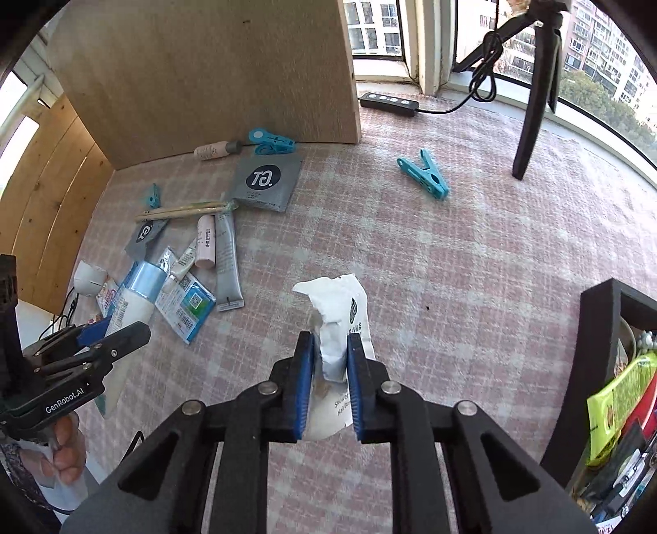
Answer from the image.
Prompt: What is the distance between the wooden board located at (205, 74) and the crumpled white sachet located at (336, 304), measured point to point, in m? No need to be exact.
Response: About 0.27 meters.

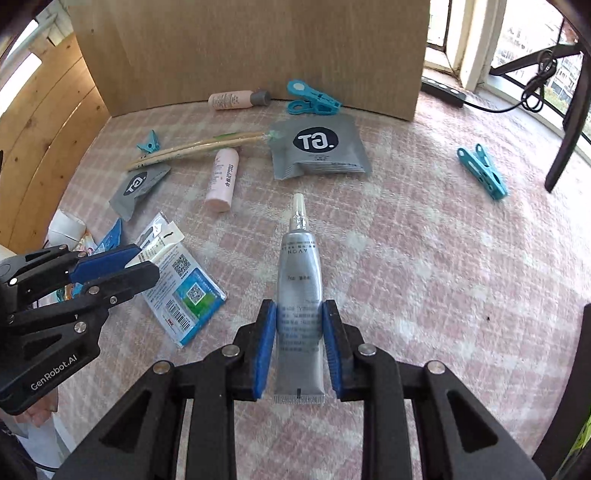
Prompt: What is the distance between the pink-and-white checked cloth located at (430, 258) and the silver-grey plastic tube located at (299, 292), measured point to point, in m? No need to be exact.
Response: About 0.09 meters.

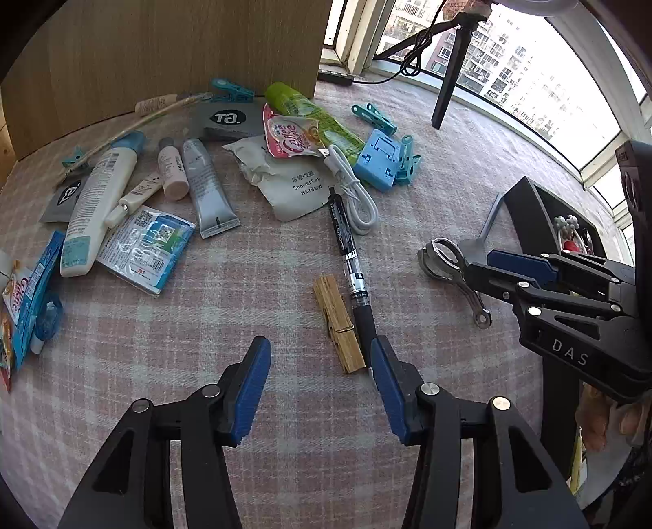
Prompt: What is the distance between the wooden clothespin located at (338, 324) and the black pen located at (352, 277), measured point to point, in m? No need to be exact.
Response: About 0.03 meters.

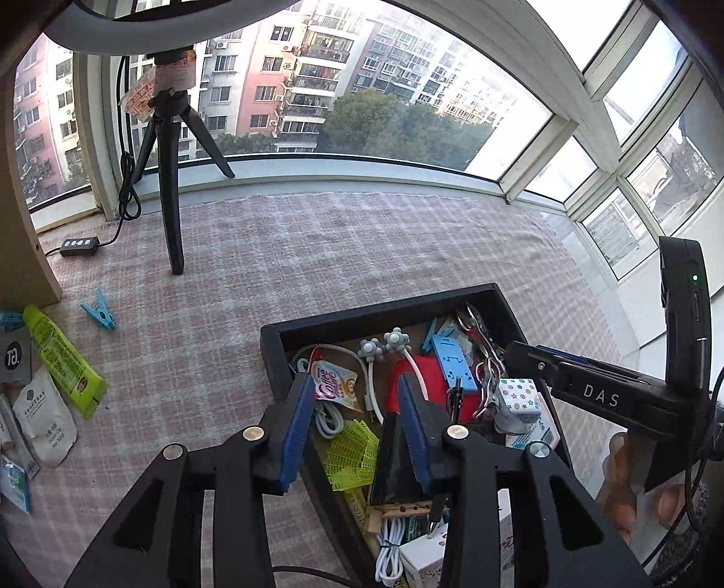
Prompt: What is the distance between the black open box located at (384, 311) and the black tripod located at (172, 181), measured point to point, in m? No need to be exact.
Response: About 0.24 meters.

